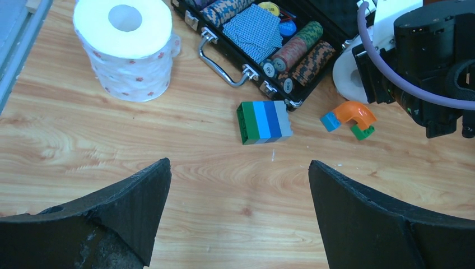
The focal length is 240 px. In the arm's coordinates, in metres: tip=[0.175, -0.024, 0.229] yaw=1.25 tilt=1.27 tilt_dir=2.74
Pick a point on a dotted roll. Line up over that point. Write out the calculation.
Dotted roll: at (320, 54)
Going straight down, the gripper lands at: (198, 202)
Error right in the picture ≈ 0.206 m
Error up in the picture ≈ 0.279 m
Picture right, in the arm's axes = (cos(yaw), sin(yaw)) = (cos(1.25), sin(1.25)) = (0.315, 0.949)
Picture up, in the arm's axes = (-sin(yaw), cos(yaw)) = (-0.949, 0.315)
Move = error right × picture right + error up × picture up = 0.206 × (0.315, 0.949) + 0.279 × (-0.949, 0.315) = (-0.200, 0.283) m
Target = tip + move = (0.175, -0.024) + (-0.200, 0.283) = (-0.025, 0.259) m
Length of the move = √((-0.200)² + 0.283²) = 0.347 m
Lined up to begin with (within 0.02 m)? 0.347 ≥ 0.02, so no
